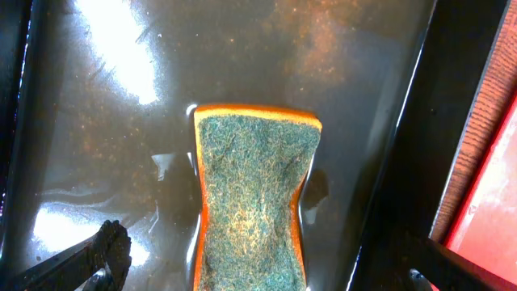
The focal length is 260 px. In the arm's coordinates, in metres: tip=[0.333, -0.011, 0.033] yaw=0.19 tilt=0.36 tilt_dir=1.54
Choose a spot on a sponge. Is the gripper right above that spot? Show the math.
Sponge: pixel (254, 211)
Going straight down, the gripper lands at: (255, 221)
Offset right in the picture: about -0.001 m
Offset up in the picture: about 0.004 m
Picture right, in the arm's axes = (cos(yaw), sin(yaw)) = (cos(0.19), sin(0.19)) = (0.982, 0.189)
Picture up, in the arm's axes = (-sin(yaw), cos(yaw)) = (-0.189, 0.982)
Move = offset right * picture right + offset up * picture up = -0.001 * (0.982, 0.189) + 0.004 * (-0.189, 0.982) = (-0.002, 0.004) m
Target = tip + move = (0.333, -0.011) + (-0.002, 0.004) = (0.331, -0.007) m
Length of the move = sqrt((-0.002)^2 + 0.004^2) = 0.004 m
Lined up (within 0.02 m)? 0.004 < 0.02, so yes
